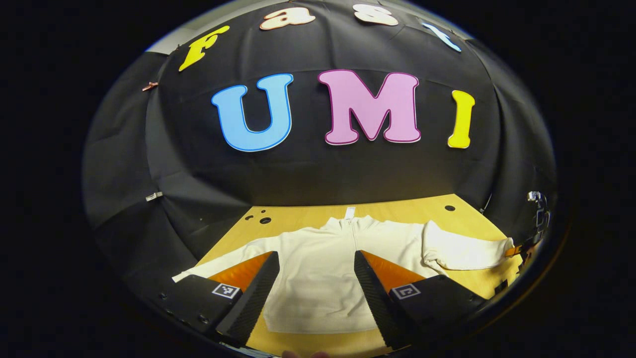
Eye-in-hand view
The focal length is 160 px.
Question: If you measured straight from the white zip-neck garment at [315, 293] to the spot at pixel [306, 90] with a ruler, what would you get? Measure in cm. Use a full sentence.
Answer: The white zip-neck garment at [315, 293] and the spot at pixel [306, 90] are 66.4 cm apart.

Question: Would you say the spot at pixel [206, 223] or the white zip-neck garment at [315, 293] is farther from the camera? Use a full sentence.
Answer: Of the pair the spot at pixel [206, 223] and the white zip-neck garment at [315, 293], the one farther out is the spot at pixel [206, 223].

Question: What distance separates the wooden table at [397, 209] from the camera? Measure in cm. Use a full sentence.
Answer: The z-distance from the camera to the wooden table at [397, 209] is 61.8 cm.

Question: How far is it from the spot at pixel [265, 162] over to the wooden table at [397, 209]? Measure in cm. Use a full sentence.
Answer: Taking depth into account, the spot at pixel [265, 162] and the wooden table at [397, 209] are 59.8 cm apart.

Question: Does the spot at pixel [417, 179] appear deeper in the image than the spot at pixel [306, 90]? Return a boolean.
Answer: True

Question: I want to know how far the spot at pixel [342, 131] is from the camera. Measure in cm. Use a full sentence.
Answer: The depth of the spot at pixel [342, 131] is 51.3 cm.

